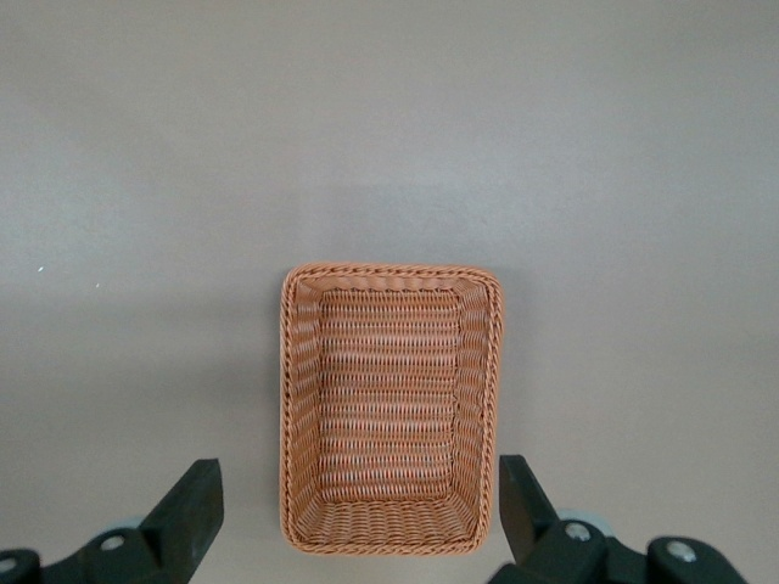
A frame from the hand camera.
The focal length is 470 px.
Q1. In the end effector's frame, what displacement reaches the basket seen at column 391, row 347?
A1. right: 1.3 cm, down: 5.5 cm, forward: 41.6 cm

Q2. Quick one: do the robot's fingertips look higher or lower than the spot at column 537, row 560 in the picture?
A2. higher

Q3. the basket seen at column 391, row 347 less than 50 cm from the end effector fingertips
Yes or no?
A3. yes

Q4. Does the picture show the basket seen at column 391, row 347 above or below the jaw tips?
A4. above

